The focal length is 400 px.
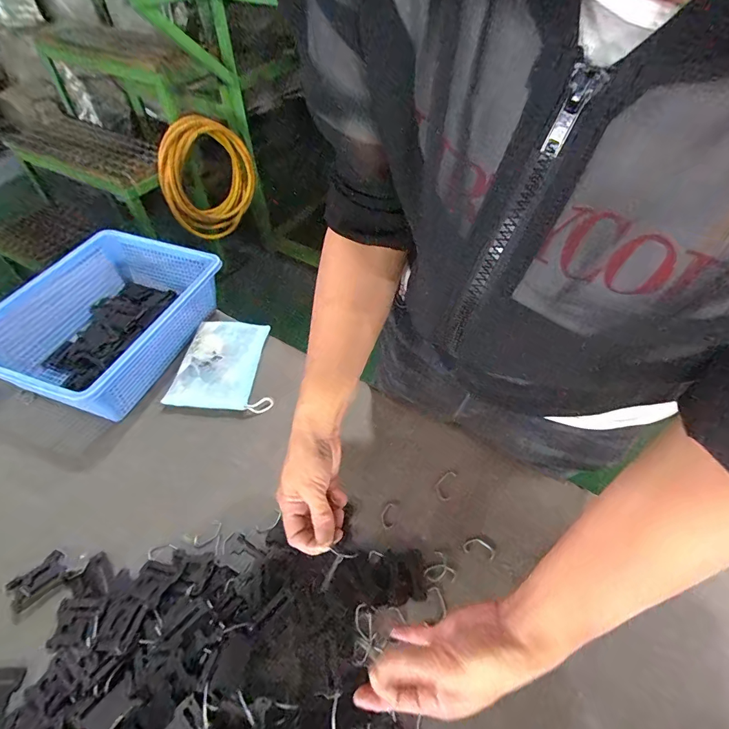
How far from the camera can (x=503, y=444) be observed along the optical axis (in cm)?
44.4

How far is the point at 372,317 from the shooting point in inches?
14.87

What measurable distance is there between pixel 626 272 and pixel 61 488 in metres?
0.627

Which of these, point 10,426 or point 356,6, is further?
point 10,426

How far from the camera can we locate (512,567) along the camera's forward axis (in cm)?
44.3

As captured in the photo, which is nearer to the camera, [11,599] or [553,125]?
[553,125]

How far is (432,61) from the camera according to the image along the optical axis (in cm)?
18.7

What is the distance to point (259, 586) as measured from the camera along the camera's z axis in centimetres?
42.1

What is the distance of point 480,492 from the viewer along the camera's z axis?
0.501 meters

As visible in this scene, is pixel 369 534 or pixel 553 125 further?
pixel 369 534

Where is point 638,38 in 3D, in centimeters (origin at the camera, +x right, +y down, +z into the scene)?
(9.6, -11.4, 13.8)

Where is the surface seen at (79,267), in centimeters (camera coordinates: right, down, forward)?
(-47.2, -16.1, 65.3)

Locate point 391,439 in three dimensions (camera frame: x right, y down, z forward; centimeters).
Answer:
(3.7, 10.5, 55.2)

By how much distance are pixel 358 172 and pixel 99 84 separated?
2.659 m

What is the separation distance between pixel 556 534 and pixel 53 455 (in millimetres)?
664

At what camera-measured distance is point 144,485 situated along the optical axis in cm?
50.9

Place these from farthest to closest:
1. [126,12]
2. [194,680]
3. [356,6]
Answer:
1. [126,12]
2. [194,680]
3. [356,6]

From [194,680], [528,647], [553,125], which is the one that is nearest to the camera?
[553,125]

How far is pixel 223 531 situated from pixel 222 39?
5.415ft

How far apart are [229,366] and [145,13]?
123.8cm

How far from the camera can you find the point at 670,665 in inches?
15.36

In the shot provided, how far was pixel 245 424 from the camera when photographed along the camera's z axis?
563 mm

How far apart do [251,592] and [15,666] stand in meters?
0.233
